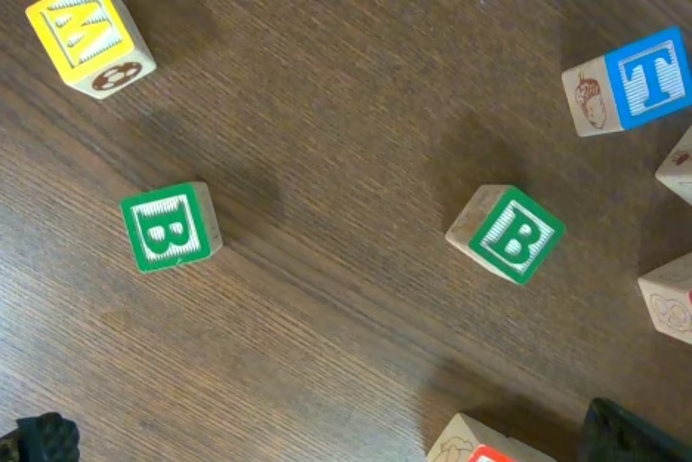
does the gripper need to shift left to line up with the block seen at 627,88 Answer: no
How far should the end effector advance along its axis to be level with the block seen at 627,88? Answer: 12.6 centimetres
